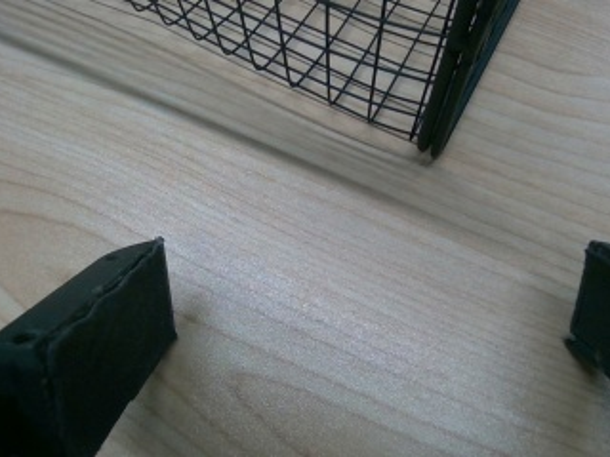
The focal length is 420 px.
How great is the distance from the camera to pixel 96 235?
112 millimetres

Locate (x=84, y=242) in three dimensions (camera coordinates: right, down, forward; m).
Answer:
(-0.057, 0.004, 0.111)

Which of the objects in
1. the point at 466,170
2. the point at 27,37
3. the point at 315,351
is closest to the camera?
the point at 315,351

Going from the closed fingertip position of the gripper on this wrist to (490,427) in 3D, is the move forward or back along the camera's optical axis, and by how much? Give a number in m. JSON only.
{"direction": "back", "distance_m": 0.026}

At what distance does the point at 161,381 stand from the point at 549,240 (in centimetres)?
10.1

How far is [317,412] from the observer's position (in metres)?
0.089

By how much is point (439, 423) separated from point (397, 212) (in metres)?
0.052

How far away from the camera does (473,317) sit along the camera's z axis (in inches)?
3.78

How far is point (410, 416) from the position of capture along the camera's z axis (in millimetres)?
87

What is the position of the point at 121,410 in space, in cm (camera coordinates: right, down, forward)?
(-3.0, 3.0, 7.0)

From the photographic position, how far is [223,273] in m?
0.105

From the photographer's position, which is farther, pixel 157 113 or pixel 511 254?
pixel 157 113

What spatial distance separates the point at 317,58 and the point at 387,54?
2.4cm

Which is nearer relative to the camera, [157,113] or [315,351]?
[315,351]

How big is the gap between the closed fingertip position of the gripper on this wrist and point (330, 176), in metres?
0.024

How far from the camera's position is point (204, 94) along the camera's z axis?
13.3 cm

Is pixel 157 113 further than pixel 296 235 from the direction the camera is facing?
Yes

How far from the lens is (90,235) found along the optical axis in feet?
0.367

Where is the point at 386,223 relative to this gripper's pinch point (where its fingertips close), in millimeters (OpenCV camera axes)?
(5, -8, -3)

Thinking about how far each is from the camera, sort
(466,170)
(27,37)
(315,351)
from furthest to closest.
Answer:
(27,37)
(466,170)
(315,351)

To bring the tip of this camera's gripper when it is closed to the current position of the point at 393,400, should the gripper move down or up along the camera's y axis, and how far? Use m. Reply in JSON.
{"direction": "down", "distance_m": 0.031}

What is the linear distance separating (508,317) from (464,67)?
0.058 metres

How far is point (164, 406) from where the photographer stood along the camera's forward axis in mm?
92

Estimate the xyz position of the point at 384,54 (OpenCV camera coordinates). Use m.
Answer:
(0.027, -0.059, 0.138)

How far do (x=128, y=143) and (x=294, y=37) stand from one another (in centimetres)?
6.1

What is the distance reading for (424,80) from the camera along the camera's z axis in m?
0.127

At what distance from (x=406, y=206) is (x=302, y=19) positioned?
0.273 feet
